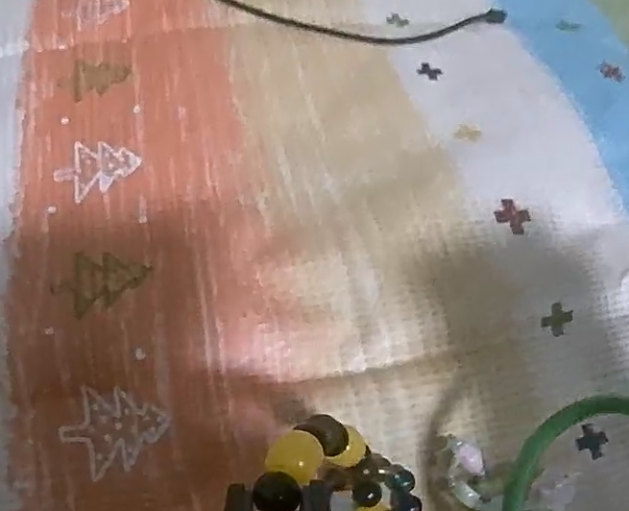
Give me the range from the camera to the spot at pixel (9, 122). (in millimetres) 275
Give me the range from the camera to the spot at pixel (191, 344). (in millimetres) 219
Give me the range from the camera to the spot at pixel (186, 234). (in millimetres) 248
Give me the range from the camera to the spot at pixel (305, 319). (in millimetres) 232
